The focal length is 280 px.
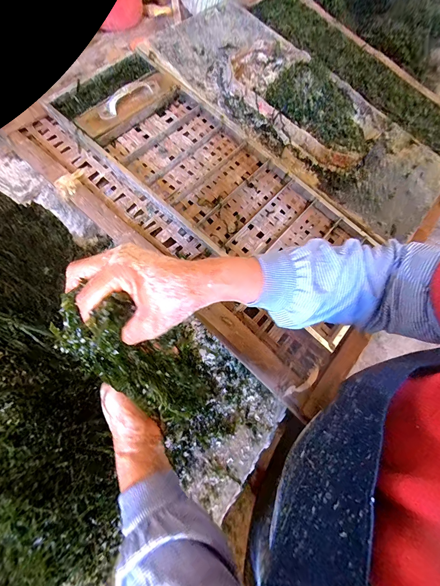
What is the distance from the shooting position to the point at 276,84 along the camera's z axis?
63.6 cm

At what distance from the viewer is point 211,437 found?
1.553ft

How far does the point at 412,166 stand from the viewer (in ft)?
2.200

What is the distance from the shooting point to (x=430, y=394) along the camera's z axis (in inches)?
6.97

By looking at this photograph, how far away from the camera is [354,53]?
812 millimetres

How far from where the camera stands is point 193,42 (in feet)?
2.186

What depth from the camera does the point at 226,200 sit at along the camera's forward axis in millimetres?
559

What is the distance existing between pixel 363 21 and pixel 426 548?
6.817 ft

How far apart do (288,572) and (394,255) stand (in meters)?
0.263

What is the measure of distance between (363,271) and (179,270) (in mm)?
174

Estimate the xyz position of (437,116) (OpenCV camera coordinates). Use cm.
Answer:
(62.4, -50.7, 80.0)

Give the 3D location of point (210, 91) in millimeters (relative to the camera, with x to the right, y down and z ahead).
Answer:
(-20, -445, 616)

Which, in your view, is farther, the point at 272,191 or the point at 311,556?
the point at 272,191

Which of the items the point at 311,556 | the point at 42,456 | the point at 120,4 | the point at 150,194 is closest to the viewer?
the point at 311,556

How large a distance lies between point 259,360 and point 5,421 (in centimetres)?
40.5

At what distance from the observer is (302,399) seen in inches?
18.03

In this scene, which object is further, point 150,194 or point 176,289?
point 150,194

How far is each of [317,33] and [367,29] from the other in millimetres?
950

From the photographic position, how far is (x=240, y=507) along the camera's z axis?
1.021m

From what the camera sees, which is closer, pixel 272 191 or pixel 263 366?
pixel 263 366

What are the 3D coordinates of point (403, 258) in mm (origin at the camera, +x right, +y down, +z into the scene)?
(174, -33, 264)

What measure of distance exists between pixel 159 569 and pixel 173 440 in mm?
253

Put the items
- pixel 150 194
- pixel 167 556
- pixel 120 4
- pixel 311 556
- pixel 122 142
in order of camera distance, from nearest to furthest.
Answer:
pixel 311 556, pixel 167 556, pixel 150 194, pixel 122 142, pixel 120 4
